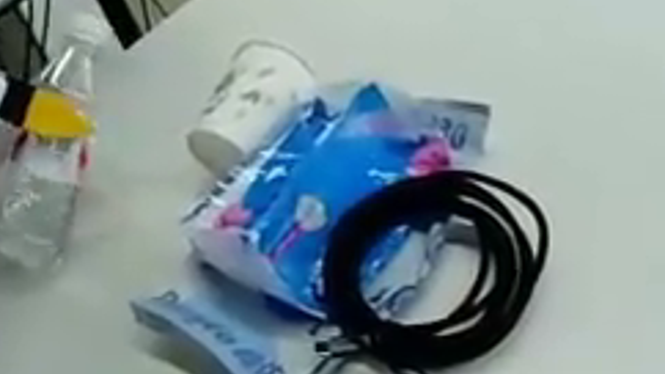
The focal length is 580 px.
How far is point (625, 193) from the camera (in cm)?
29.9
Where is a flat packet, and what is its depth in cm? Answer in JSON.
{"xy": [229, 334], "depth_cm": 27.9}
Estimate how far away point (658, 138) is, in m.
0.32
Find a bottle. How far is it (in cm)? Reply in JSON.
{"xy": [42, 182], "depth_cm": 34.4}
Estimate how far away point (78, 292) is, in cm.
35.2
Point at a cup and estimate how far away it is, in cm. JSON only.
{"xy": [248, 105], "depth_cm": 36.5}
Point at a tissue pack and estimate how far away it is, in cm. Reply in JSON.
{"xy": [298, 188], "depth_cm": 30.3}
